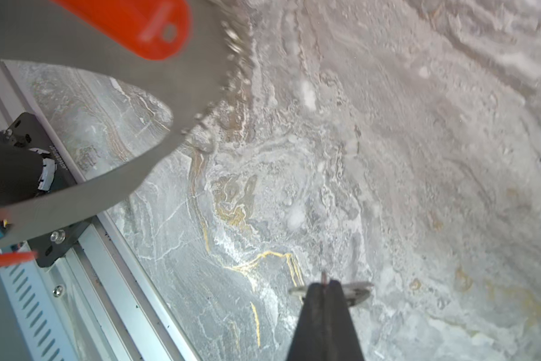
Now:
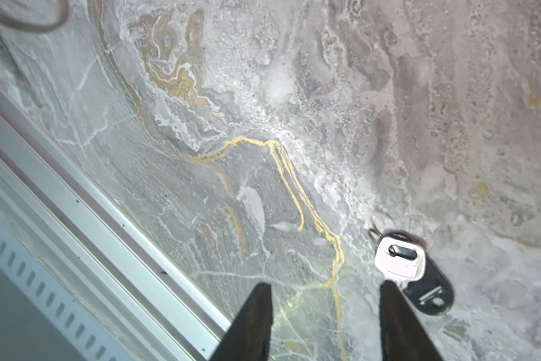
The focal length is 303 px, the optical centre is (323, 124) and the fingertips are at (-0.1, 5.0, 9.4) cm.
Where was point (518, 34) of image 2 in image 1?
[421, 190]
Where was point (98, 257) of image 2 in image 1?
[135, 359]
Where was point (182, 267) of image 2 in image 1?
out of view
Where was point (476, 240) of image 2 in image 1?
[419, 322]
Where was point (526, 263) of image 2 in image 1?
[453, 339]
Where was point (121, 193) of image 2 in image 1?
[174, 298]
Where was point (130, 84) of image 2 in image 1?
[203, 217]
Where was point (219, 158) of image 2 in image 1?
[252, 266]
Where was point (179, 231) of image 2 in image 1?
[211, 328]
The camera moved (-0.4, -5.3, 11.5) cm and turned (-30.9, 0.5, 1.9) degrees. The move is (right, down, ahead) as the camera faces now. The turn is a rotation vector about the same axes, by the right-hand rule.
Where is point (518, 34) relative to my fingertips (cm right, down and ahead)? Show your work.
Same point in image 1: (421, 190)
Lens distortion: small
Without the rotation = (421, 190) rotated by (30.9, -0.5, -1.9) degrees = (421, 19)
Parallax in x = 421 - 518 = -97 px
Pixels from centre = 421 - 323 = 98 px
Depth = (focal length × move right - pixels from centre × move ahead) / parallax = (303 × (-0.4) - 98 × 11.5) / (-97) = (-121.2 - 1127) / (-97) = -1248.2 / (-97) = 12.9 cm
Right of the camera ≈ 8.3 cm
Down from the camera ≈ -3.6 cm
From the fingertips = (right, down, depth) - fingertips = (8.3, -3.6, 12.9) - (-0.1, 5.0, 9.4) = (8.4, -8.6, 3.5) cm
Between the fingers? no
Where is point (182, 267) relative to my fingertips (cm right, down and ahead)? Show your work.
Same point in image 1: out of view, so can't triangulate
Estimated depth ≈ 19.9 cm
Right of the camera ≈ -9.3 cm
Down from the camera ≈ 8.8 cm
From the fingertips = (right, down, depth) - fingertips = (-9.3, 8.8, 19.9) - (-0.1, 5.0, 9.4) = (-9.2, 3.8, 10.5) cm
Between the fingers? no
